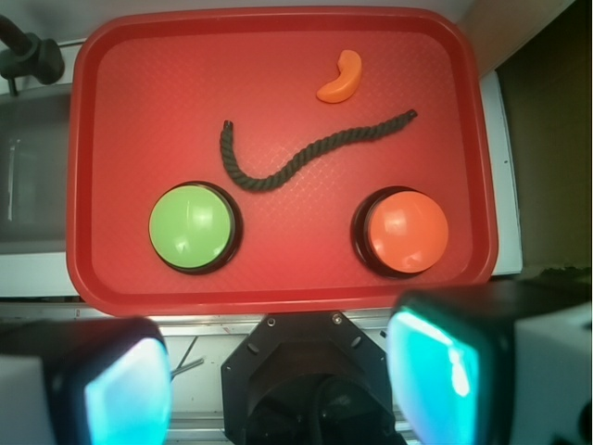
Query: Say whether the spot at x=476, y=82 is located less than 70 cm from the camera that shot this. Return a boolean.
Result: true
Query: What's the distance from my viewpoint to the green button at x=192, y=227?
Result: approx. 25.8 cm
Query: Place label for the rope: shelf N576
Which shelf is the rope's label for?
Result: Shelf N576
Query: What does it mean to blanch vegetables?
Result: Boil briefly, then chill quickly
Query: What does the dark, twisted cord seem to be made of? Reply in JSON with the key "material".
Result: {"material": "braided or twisted fibre"}
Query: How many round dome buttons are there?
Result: Two buttons
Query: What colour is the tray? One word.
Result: Red
Query: Please tell me the depth of the spot at x=283, y=31 as seen from the camera.
Result: approx. 31.5 cm
